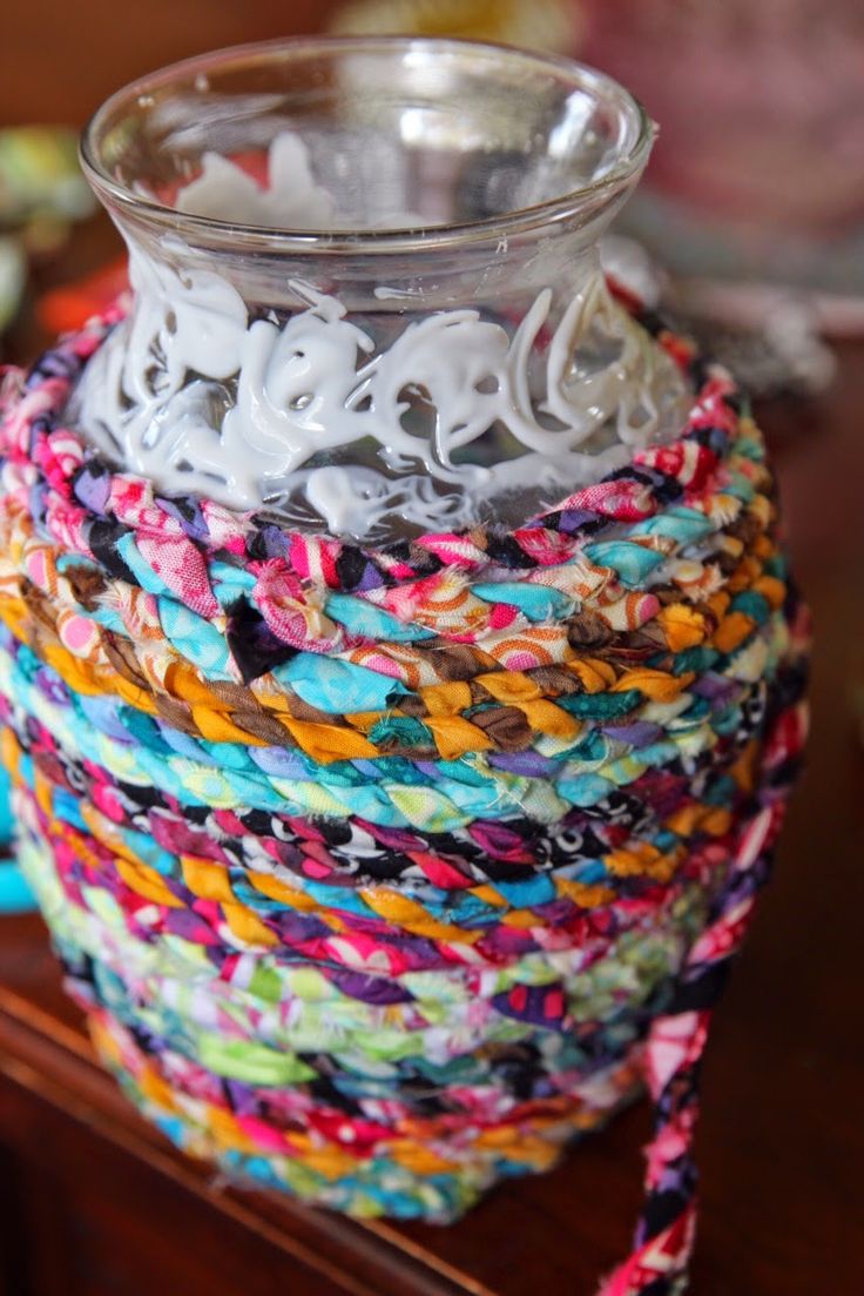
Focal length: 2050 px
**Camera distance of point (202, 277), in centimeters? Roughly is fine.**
35 cm

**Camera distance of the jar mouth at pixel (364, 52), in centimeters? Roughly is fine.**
41 cm

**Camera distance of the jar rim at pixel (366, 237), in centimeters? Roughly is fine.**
33 cm

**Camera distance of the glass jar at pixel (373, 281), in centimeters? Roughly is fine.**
34 cm

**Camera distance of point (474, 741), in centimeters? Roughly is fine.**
33 cm

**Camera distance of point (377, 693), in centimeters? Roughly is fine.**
33 cm

